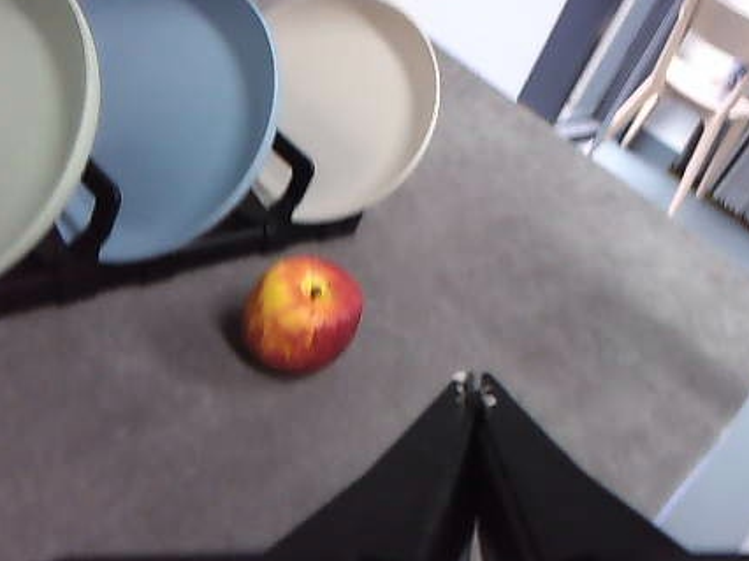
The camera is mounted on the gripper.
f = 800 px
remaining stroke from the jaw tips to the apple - 32.6 centimetres
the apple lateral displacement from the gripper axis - Left 10.4 centimetres
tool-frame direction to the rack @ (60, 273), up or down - Down
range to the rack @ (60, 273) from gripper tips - 42.6 centimetres
